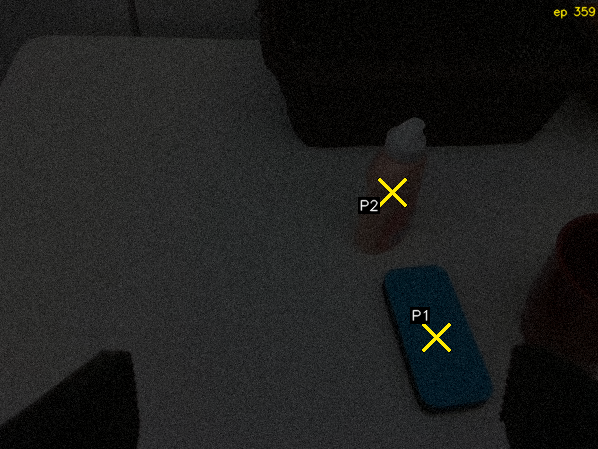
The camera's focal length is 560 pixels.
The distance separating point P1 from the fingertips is 31 centimeters.
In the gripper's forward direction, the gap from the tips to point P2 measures 29 centimeters.
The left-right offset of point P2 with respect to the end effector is 6 centimeters right.
